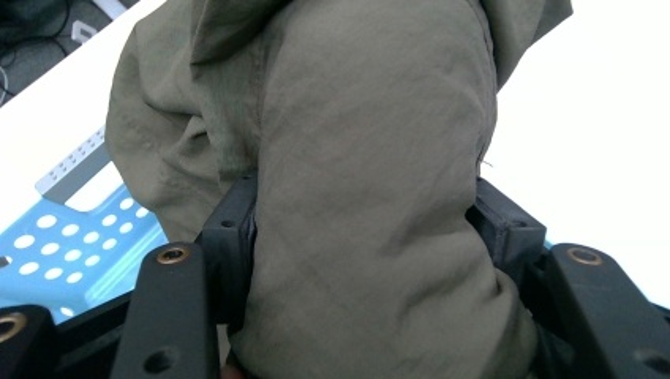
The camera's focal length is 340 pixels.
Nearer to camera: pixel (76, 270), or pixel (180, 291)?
pixel (180, 291)

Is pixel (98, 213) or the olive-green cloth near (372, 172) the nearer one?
olive-green cloth near (372, 172)

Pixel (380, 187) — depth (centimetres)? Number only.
6.9

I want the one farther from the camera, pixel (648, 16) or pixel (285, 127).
pixel (648, 16)

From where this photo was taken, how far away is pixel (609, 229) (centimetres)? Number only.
22.3

